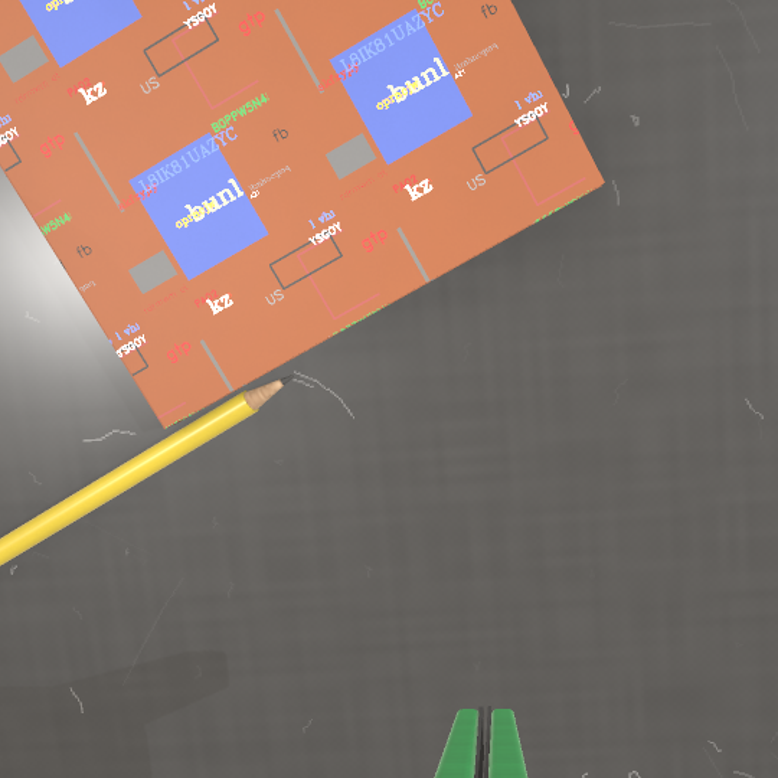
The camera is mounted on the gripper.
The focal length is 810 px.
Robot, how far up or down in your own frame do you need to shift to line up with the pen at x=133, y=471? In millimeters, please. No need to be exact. 32 mm up.
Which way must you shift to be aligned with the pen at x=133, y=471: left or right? Left.
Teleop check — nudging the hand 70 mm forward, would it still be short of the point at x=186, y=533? Yes.
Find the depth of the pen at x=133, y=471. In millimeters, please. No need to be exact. 238 mm.
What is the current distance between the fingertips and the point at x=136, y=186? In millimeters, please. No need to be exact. 168 mm.
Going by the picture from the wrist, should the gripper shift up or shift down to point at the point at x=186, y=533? Up.
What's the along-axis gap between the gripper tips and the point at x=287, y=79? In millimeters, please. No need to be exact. 76 mm.
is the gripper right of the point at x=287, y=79 Yes.
